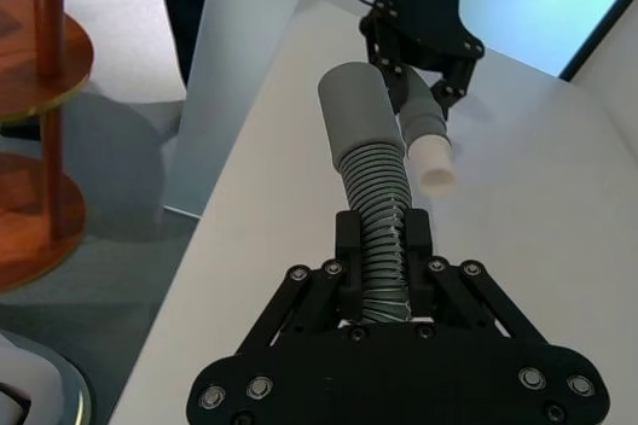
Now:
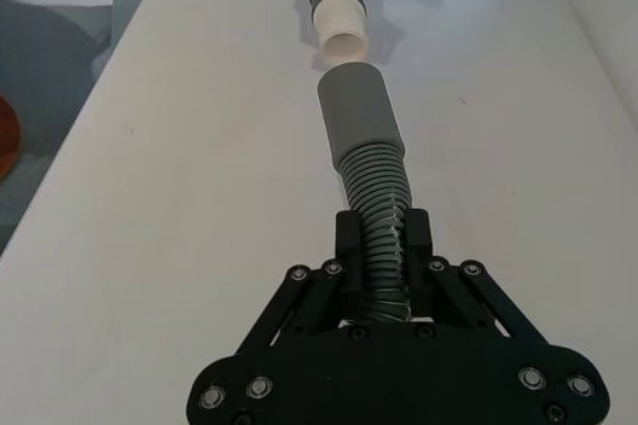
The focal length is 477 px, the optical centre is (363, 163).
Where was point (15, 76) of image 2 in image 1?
[86, 163]
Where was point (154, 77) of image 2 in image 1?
[259, 189]
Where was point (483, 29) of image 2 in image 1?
[531, 144]
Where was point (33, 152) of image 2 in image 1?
[95, 234]
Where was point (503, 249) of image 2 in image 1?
hidden
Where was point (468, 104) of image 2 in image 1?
[522, 215]
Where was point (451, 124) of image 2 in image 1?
[508, 234]
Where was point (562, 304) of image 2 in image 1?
[625, 417]
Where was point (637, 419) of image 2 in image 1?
out of view
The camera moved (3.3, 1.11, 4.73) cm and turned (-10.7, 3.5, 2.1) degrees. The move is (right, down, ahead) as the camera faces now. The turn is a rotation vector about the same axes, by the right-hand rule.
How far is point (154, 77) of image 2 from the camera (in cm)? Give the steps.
Match in image 1: (259, 189)
Lens distortion: small
Corrected for the turn = (259, 189) rotated by (10.7, -3.5, -2.1) degrees = (227, 104)
Parallax in x = 227 − 154 = 73 px
Pixels from centre = 227 − 363 = -136 px
Depth = (focal length × move right − pixels from centre × move ahead) ÷ parallax = (477 × 3.3 − (-136) × 4.73) ÷ 73 = (1574.1 − (-643.28)) ÷ 73 = 2217.38 ÷ 73 = 30.4 cm
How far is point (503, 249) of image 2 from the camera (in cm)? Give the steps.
Match in image 1: hidden, so can't triangulate
Estimated depth ≈ 32.2 cm
